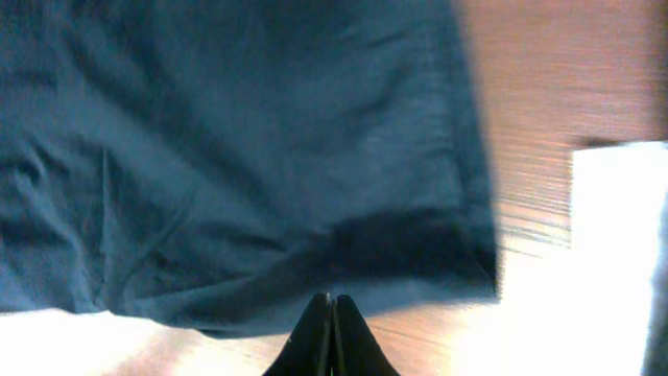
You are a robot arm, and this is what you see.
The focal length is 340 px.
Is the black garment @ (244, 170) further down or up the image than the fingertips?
up
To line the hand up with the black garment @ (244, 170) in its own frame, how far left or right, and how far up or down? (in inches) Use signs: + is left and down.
[2.5, 0.8]
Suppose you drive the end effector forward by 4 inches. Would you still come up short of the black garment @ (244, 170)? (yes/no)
yes
